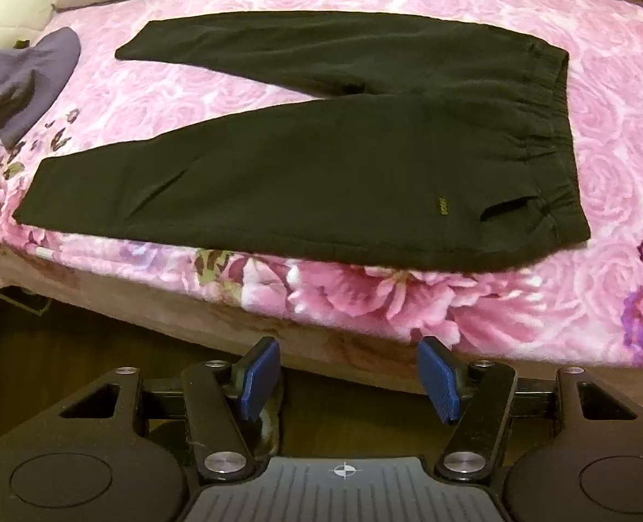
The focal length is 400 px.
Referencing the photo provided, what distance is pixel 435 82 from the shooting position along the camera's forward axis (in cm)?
48.6

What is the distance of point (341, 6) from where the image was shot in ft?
2.060

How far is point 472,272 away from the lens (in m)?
0.408

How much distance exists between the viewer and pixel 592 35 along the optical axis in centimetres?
52.4

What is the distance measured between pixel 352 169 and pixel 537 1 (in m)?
0.554

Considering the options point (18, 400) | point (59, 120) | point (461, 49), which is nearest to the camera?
point (461, 49)

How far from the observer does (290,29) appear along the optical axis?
0.590 meters

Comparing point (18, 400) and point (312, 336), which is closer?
point (312, 336)

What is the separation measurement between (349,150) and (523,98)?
0.823ft

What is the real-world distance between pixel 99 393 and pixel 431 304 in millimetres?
367

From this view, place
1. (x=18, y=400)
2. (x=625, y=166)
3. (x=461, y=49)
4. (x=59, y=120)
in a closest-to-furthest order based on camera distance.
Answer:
(x=625, y=166), (x=461, y=49), (x=59, y=120), (x=18, y=400)

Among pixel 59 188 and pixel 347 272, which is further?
pixel 59 188

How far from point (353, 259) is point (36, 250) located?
50.6cm

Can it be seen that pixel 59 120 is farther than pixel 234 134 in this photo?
Yes

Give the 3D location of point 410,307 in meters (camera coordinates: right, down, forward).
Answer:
(0.091, 0.048, 0.408)

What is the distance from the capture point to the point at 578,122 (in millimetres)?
450

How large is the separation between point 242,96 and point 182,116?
0.327ft

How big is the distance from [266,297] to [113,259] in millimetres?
233

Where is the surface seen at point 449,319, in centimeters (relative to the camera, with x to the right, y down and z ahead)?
(13.0, 6.0, 39.7)

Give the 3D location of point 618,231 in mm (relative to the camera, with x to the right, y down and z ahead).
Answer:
(349, -31, 383)

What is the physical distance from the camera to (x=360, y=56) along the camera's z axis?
0.531 m

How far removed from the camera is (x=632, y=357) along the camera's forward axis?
0.329 meters

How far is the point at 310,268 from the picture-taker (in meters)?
0.441
